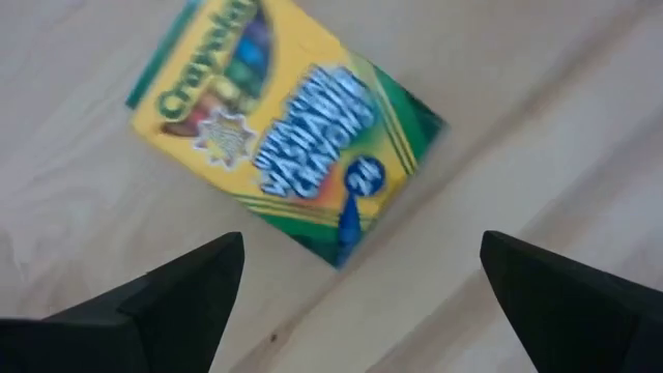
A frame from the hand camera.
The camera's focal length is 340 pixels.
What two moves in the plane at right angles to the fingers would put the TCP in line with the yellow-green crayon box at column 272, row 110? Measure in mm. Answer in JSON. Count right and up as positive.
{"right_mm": -33, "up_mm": 40}
